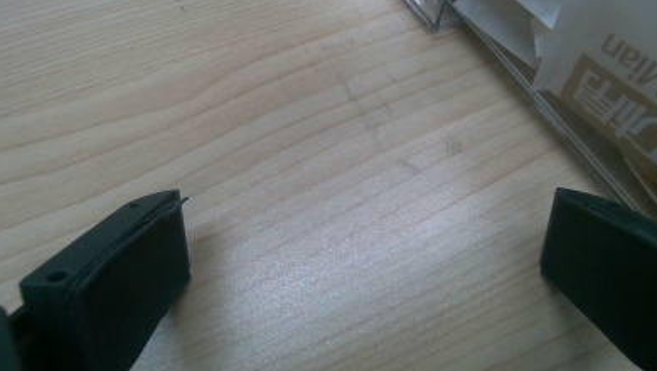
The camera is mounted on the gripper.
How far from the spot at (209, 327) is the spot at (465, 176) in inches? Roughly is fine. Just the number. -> 4
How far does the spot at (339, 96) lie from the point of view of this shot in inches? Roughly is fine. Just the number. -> 6
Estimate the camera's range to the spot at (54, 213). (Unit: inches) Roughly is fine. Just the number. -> 5
